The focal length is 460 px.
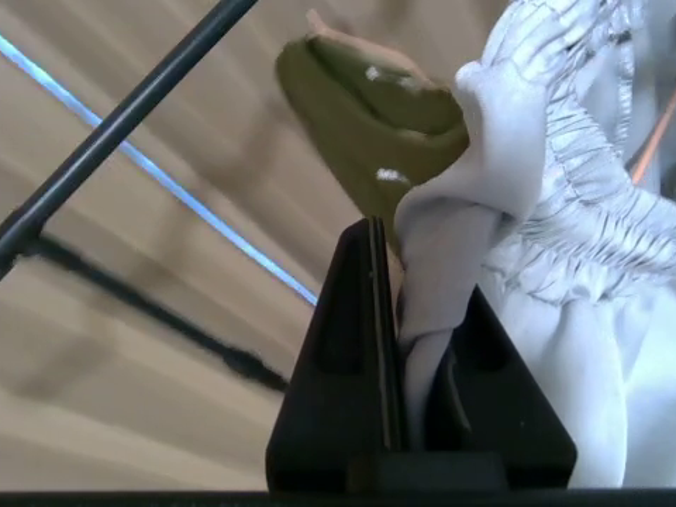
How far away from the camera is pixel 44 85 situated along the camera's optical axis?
532mm

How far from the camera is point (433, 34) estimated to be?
2.517 feet

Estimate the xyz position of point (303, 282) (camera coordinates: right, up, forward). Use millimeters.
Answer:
(-61, -52, 832)

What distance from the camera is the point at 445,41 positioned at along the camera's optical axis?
0.788m

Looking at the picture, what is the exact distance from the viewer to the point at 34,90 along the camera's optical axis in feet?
1.731

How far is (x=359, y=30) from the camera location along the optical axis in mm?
694

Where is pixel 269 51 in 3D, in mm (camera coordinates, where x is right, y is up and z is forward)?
(-94, 281, 634)

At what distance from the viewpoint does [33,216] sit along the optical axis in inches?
15.82

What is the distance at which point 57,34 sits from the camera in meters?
0.524

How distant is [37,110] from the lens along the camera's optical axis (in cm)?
53.6

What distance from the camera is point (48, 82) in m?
0.534

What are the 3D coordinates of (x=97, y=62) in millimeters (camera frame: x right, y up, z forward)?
(-287, 229, 554)
